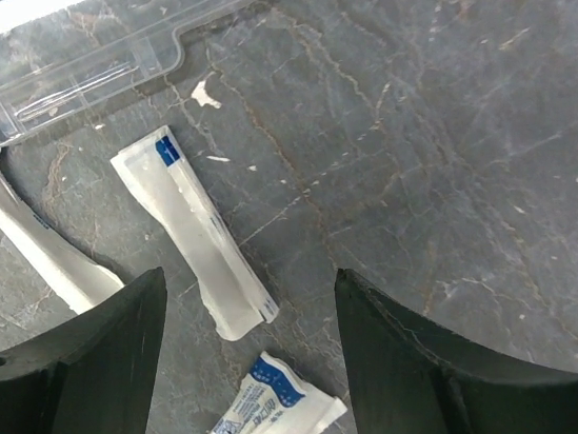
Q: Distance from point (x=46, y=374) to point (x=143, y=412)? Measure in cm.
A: 5.7 cm.
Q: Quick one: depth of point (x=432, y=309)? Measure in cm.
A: 19.9 cm.
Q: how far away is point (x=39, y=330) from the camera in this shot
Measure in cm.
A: 17.1 cm.
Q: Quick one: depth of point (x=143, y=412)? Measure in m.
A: 0.114 m.
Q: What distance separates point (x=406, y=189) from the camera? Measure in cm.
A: 18.2 cm.
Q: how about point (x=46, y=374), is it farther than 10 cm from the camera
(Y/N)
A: N.
